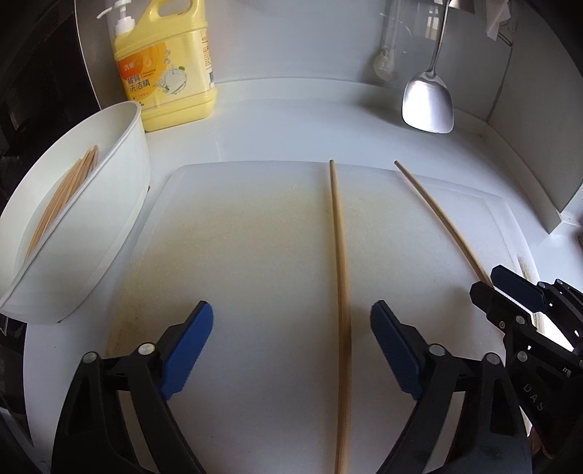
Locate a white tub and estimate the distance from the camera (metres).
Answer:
[120, 190], 0.128 metres

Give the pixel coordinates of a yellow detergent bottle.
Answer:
(171, 62)

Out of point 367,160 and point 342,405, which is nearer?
point 342,405

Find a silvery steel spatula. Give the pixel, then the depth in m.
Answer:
(428,104), 0.234 m

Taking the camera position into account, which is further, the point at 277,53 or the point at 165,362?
the point at 277,53

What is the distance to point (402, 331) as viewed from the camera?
0.077 meters

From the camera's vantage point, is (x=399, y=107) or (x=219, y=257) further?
(x=399, y=107)

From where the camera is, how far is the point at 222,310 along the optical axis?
12.0 cm

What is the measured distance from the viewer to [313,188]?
0.172 m

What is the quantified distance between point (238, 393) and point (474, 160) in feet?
1.340

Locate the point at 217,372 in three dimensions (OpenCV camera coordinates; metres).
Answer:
(-0.040, 0.069, 0.100)

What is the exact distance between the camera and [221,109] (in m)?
0.292

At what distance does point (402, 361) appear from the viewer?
0.069m

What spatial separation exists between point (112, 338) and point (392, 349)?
0.166 m

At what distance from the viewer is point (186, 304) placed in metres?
0.121

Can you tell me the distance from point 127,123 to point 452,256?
0.370 meters

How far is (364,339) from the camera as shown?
11.0 centimetres

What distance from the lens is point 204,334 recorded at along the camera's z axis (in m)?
0.098

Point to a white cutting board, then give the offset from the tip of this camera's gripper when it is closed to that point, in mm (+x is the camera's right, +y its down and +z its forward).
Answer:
(237, 255), offset (-34, -27, 9)

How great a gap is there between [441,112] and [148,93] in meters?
0.426

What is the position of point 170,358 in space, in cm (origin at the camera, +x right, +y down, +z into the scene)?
(-4.3, 4.0, 6.3)
